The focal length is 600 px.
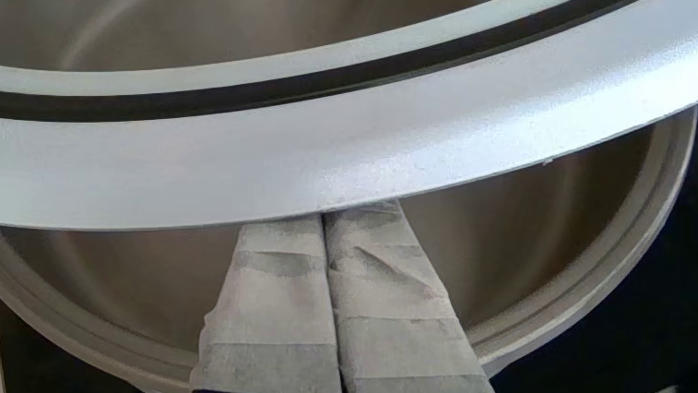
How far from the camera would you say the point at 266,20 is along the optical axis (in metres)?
0.362

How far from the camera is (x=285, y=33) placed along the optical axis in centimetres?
36.4

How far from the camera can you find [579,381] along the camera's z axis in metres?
0.328

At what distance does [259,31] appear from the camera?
35.9 centimetres

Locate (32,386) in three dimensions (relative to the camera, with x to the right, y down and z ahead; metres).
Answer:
(-0.164, 0.099, 0.298)

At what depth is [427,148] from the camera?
94 mm

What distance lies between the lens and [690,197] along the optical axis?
0.383 meters

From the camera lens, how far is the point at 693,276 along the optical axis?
1.185ft

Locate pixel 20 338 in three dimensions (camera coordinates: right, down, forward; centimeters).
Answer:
(-17.8, 7.7, 30.9)

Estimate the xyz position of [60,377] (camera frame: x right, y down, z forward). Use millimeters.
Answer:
(-150, 95, 300)

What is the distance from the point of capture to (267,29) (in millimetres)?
362

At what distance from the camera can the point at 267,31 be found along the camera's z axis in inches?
14.23
